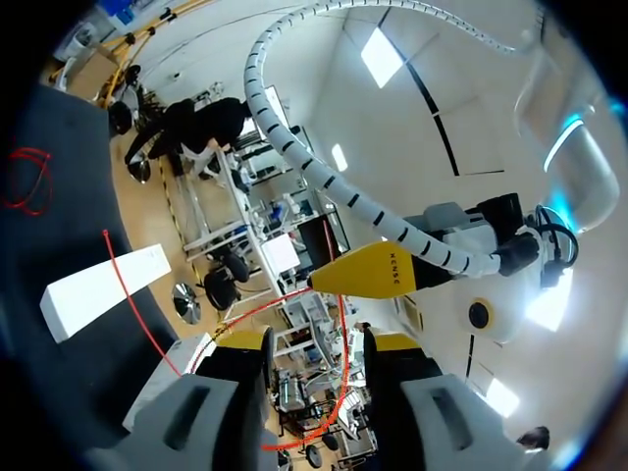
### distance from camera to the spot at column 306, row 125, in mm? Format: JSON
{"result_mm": 5539}

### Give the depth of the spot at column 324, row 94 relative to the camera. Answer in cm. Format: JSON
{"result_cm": 359.6}

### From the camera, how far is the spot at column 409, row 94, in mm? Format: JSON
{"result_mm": 1572}

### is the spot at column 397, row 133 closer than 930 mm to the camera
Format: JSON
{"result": false}

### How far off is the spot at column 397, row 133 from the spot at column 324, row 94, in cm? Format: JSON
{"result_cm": 244.6}

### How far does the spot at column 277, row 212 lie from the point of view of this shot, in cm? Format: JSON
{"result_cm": 352.6}

